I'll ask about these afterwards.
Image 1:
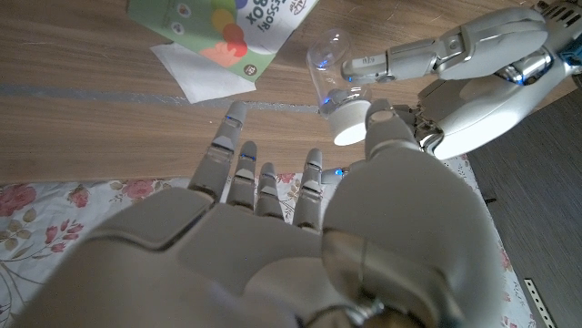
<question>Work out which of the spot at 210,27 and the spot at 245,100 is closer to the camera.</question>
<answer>The spot at 210,27</answer>
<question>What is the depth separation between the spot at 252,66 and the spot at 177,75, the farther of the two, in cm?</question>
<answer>9.6 cm</answer>
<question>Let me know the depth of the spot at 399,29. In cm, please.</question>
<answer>28.3 cm</answer>
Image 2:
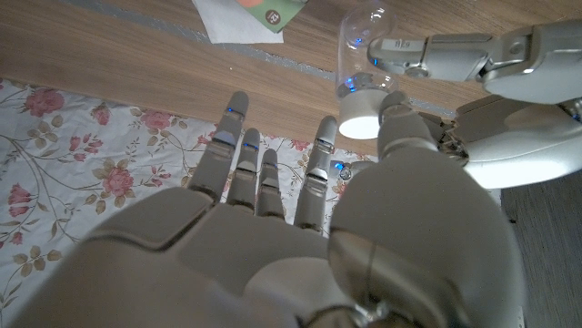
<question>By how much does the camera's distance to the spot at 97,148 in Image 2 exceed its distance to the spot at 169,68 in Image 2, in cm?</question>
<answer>9.8 cm</answer>
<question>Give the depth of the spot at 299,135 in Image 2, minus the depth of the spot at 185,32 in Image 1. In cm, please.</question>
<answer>41.3 cm</answer>
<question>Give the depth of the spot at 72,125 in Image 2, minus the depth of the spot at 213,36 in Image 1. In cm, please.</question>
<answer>28.6 cm</answer>
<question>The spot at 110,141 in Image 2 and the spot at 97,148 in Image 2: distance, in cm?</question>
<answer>2.7 cm</answer>
